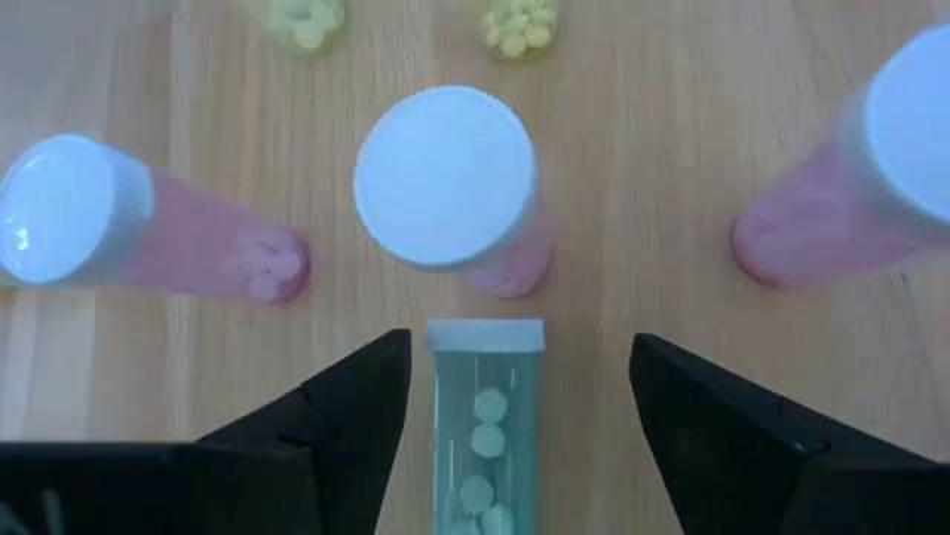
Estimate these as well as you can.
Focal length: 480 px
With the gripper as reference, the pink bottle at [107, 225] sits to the left.
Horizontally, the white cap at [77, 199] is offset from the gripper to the left.
